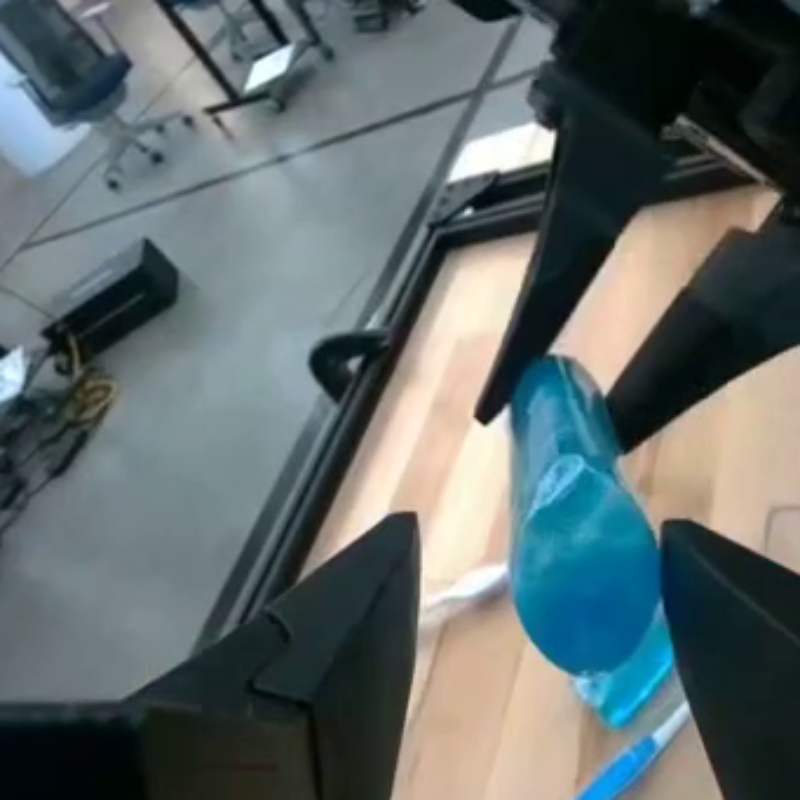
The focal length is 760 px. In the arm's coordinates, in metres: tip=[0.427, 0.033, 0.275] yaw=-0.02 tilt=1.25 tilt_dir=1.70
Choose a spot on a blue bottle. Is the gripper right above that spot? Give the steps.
Blue bottle: at (587, 587)
Spot straight below the gripper: (541, 547)
Gap right in the image ≈ 0.005 m
Gap up in the image ≈ -0.006 m
Image right, in the arm's axes = (cos(yaw), sin(yaw)) = (cos(-0.02), sin(-0.02)) = (1.000, -0.020)
Image up, in the arm's axes = (-sin(yaw), cos(yaw)) = (0.020, 1.000)
Move = gap right * image right + gap up * image up = 0.005 * (1.000, -0.020) + (-0.006) * (0.020, 1.000) = (0.005, -0.006) m
New position = tip + move = (0.427, 0.033) + (0.005, -0.006) = (0.432, 0.027) m
Distance to move = sqrt(0.005^2 + (-0.006)^2) = 0.008 m
Lined up (within 0.02 m)? 0.008 < 0.02, so yes
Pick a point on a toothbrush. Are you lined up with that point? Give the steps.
Toothbrush: at (618, 775)
Spot straight below the gripper: (541, 547)
Gap right in the image ≈ -0.054 m (measured in the arm's xy plane; from this camera angle, the point appears right of the landing spot)
Gap up in the image ≈ 0.080 m (measured in the arm's xy plane; from this camera angle, the point appears below the landing spot)
Image right, in the arm's axes = (cos(yaw), sin(yaw)) = (cos(-0.02), sin(-0.02)) = (1.000, -0.020)
Image up, in the arm's axes = (-sin(yaw), cos(yaw)) = (0.020, 1.000)
Move = gap right * image right + gap up * image up = -0.054 * (1.000, -0.020) + 0.080 * (0.020, 1.000) = (-0.052, 0.081) m
New position = tip + move = (0.427, 0.033) + (-0.052, 0.081) = (0.375, 0.114) m
Distance to move = sqrt((-0.052)^2 + 0.081^2) = 0.096 m
Lined up (within 0.02 m)? 0.096 >= 0.02, so no
